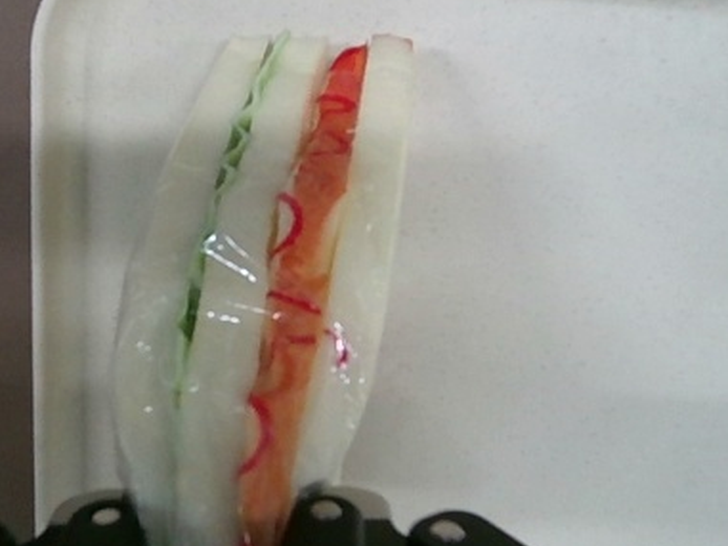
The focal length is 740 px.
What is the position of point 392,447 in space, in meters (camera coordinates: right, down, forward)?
(0.008, 0.052, 0.228)

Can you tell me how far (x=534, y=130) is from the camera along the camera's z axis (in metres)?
0.202

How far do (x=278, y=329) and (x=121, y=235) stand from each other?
0.324ft

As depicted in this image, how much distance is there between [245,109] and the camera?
164 millimetres

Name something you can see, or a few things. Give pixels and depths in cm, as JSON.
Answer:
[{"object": "sandwich", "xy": [264, 300], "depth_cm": 13.7}]

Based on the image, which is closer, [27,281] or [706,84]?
[706,84]

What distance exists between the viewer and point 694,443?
0.224 meters

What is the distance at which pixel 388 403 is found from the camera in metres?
0.224

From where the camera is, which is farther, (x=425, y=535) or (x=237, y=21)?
(x=237, y=21)

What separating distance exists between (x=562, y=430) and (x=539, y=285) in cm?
4.5

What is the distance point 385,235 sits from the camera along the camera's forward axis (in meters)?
0.150

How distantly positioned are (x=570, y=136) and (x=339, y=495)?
0.398 ft

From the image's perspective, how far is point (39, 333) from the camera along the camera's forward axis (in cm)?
21.7

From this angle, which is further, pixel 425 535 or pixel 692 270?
pixel 692 270

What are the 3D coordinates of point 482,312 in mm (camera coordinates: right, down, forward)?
(34, 11, 216)

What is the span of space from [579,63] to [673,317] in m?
0.076

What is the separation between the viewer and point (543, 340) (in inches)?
8.56

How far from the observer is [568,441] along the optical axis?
22.5 cm
